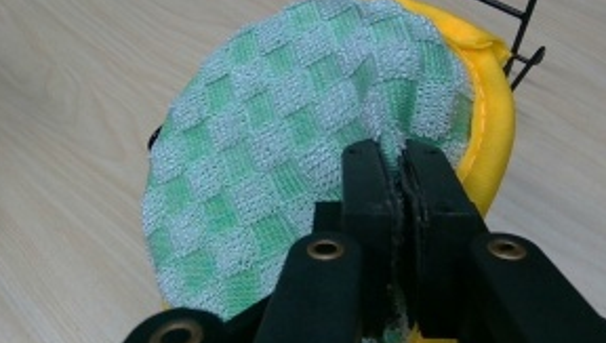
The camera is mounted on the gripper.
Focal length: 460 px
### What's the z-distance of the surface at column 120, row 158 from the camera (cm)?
32.7 cm

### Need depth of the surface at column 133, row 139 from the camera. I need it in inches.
13.1 in

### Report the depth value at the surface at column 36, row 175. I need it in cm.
33.3 cm

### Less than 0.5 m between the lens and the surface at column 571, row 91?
yes

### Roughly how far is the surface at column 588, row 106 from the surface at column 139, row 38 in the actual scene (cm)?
34.3 cm

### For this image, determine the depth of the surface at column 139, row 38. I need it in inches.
15.1 in

